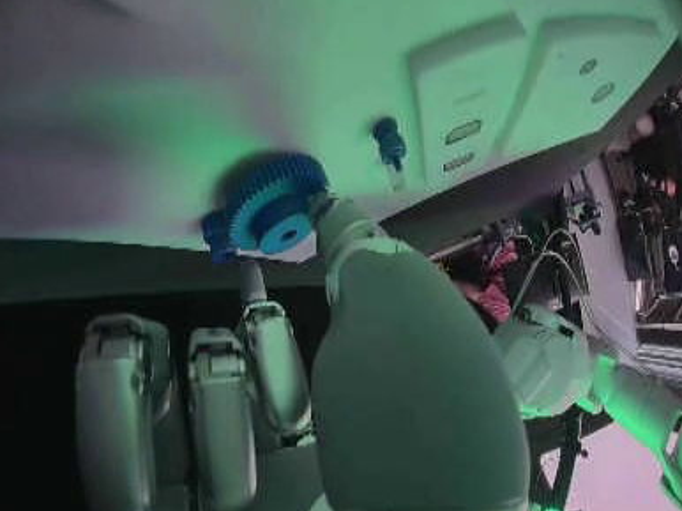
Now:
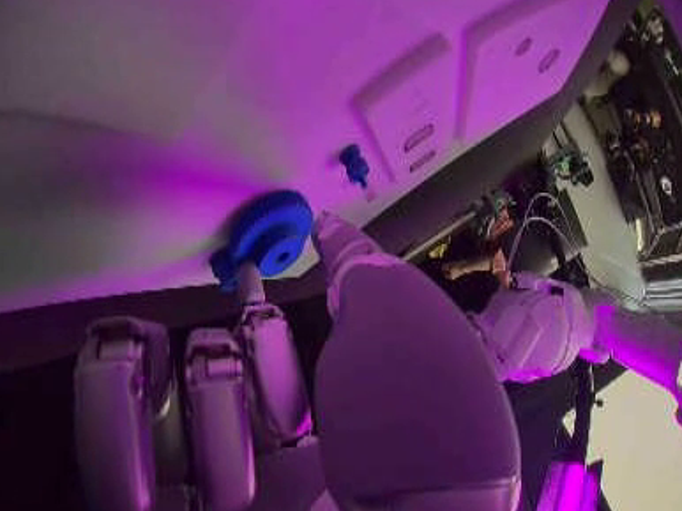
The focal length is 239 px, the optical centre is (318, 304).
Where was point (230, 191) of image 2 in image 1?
[238, 138]
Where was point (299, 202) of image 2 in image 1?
[317, 174]
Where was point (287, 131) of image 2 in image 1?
[320, 74]
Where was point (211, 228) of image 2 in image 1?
[209, 182]
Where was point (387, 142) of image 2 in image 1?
[431, 126]
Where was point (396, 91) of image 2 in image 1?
[458, 63]
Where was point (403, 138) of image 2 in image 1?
[448, 127]
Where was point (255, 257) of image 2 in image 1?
[256, 230]
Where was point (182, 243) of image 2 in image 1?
[173, 194]
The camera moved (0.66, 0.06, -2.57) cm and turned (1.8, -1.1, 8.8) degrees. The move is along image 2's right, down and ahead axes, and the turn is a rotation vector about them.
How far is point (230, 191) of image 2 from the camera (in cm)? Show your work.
Same point in image 1: (238, 138)
Lens distortion: too large to triangulate
Estimated depth ≈ 11.5 cm
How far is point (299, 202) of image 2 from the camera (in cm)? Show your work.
Same point in image 1: (317, 174)
Lens distortion: too large to triangulate
Estimated depth ≈ 14.0 cm
